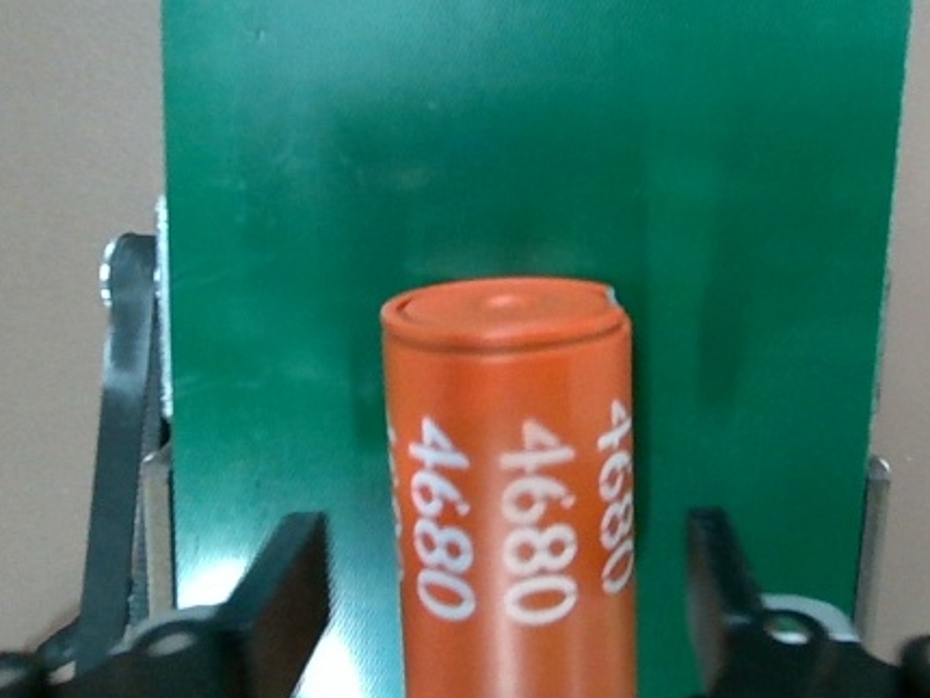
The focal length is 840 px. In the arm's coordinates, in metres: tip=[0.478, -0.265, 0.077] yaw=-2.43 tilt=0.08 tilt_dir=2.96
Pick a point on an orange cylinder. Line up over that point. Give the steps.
Orange cylinder: at (507, 504)
Spot straight below the gripper: (510, 546)
Error right in the picture ≈ 0.001 m
Error up in the picture ≈ 0.021 m
Picture right, in the arm's axes = (cos(yaw), sin(yaw)) = (cos(-2.43), sin(-2.43)) = (-0.757, -0.653)
Picture up, in the arm's axes = (-sin(yaw), cos(yaw)) = (0.653, -0.757)
Move = error right × picture right + error up × picture up = 0.001 × (-0.757, -0.653) + 0.021 × (0.653, -0.757) = (0.013, -0.017) m
Goal = tip + move = (0.478, -0.265) + (0.013, -0.017) = (0.491, -0.282) m
Distance to move = √(0.013² + (-0.017)²) = 0.021 m
Lined up before moving (within 0.02 m)? 0.021 ≥ 0.02, so no
